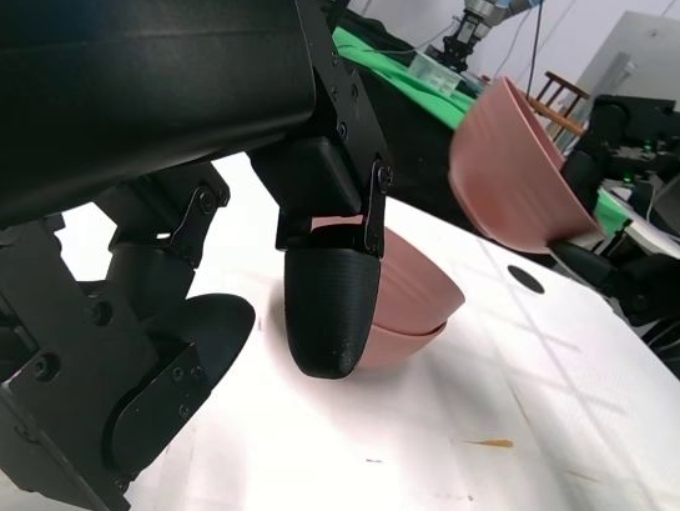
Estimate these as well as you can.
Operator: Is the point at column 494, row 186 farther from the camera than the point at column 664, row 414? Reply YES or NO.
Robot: NO
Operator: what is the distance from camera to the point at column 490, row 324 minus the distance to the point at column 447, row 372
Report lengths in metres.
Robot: 0.115 meters
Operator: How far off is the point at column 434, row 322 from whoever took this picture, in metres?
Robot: 0.317 meters
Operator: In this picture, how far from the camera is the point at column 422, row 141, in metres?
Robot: 0.987 meters
